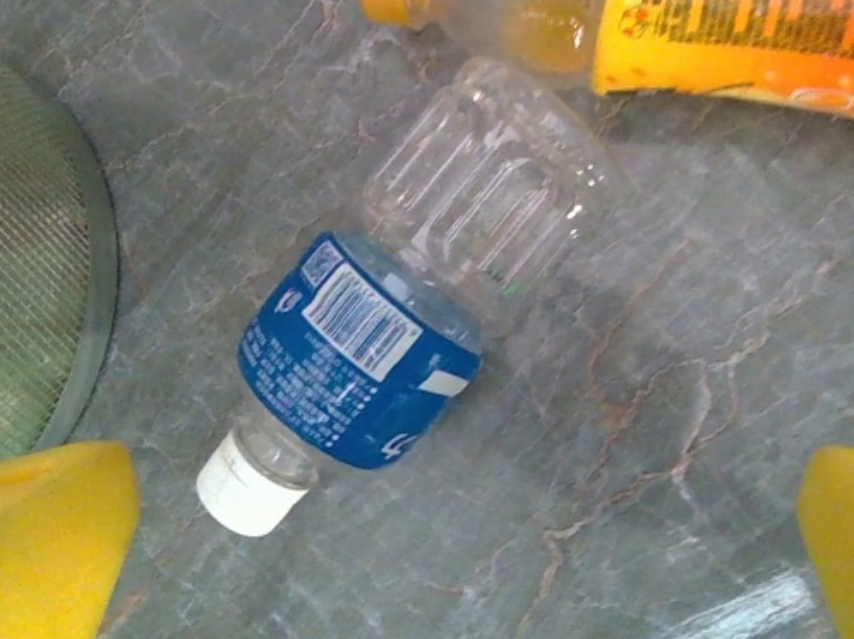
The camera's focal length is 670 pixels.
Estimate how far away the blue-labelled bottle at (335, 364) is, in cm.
19.8
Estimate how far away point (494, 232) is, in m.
0.192
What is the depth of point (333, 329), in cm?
18.3
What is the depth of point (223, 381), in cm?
25.3
